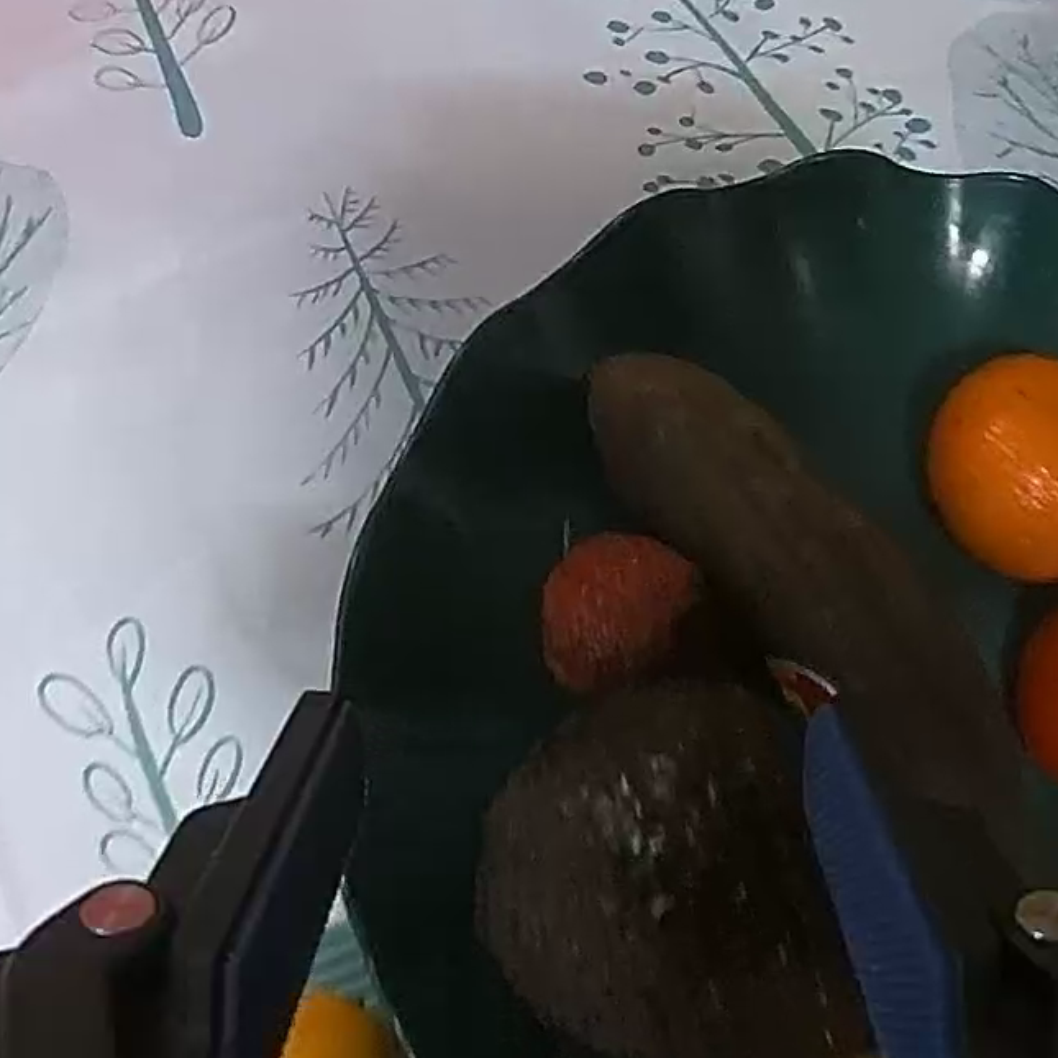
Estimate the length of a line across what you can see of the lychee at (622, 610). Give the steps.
Physical size ≈ 2.7 cm
Edges: (541, 619), (699, 602)
Size in the image = √((699 - 541)² + (619 - 602)²) = 159 px
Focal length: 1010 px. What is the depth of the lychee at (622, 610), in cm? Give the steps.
Distance from the camera = focal length · physical size / size in the image = 1010 · 2.7 / 159 = 17.2 cm
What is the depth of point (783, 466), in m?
0.172
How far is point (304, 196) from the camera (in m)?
0.224
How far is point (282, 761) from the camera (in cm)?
10.2
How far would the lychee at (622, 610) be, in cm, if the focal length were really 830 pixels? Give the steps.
Distance from the camera = focal length · physical size / size in the image = 830 · 2.7 / 159 = 14.1 cm
